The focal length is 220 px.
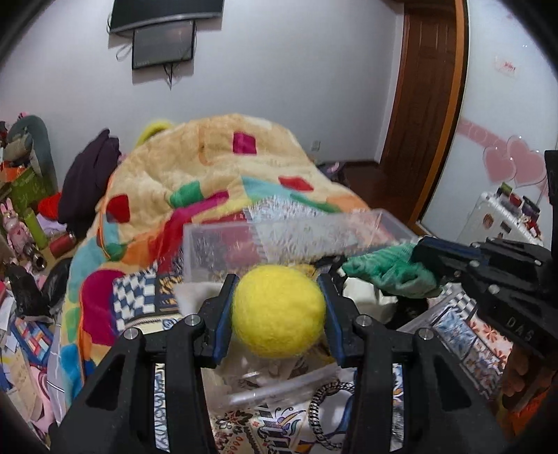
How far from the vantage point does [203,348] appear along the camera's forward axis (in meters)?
0.065

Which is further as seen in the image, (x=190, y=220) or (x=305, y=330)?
(x=190, y=220)

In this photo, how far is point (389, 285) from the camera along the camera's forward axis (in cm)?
12.6

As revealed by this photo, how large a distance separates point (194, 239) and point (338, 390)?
19.3cm

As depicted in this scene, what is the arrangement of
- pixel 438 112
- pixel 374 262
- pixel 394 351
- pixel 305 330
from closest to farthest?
pixel 394 351, pixel 305 330, pixel 374 262, pixel 438 112

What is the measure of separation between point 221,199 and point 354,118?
1.870 metres

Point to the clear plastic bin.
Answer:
[216,244]

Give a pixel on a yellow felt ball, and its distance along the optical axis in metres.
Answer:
(278,310), 0.081 metres

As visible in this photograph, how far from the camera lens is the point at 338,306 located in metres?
0.085

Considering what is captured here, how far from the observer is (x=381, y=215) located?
27.9 centimetres

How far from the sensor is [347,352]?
63 millimetres

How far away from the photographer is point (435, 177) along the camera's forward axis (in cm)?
103.7

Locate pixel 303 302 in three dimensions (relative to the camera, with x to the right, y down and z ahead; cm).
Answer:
(1.0, 3.3, 8.6)

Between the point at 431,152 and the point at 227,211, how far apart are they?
194.6cm

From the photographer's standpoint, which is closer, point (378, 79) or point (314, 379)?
point (314, 379)

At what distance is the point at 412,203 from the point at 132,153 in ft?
6.866

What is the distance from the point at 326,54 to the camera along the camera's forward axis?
1.281m

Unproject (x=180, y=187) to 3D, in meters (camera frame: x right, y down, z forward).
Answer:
(-0.276, -0.105, 0.548)

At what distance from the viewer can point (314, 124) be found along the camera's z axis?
167.5cm
